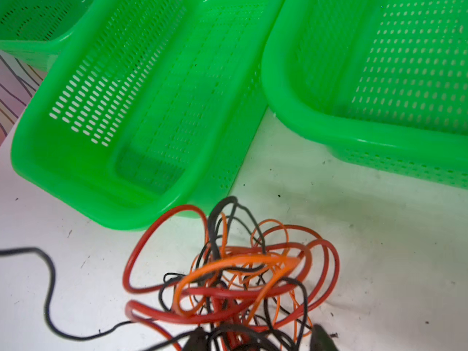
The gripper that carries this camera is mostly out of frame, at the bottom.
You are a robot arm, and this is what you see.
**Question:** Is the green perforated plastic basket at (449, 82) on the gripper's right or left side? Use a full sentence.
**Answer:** To grasp the green perforated plastic basket at (449, 82), the jaws have to slide right.

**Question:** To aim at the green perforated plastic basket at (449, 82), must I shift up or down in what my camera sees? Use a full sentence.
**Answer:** Aiming the end effector at the green perforated plastic basket at (449, 82) requires, in the camera image, a move up.

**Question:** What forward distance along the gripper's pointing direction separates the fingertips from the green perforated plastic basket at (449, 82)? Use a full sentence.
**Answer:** The axial distance from the jaws to the green perforated plastic basket at (449, 82) is 17.3 centimeters.

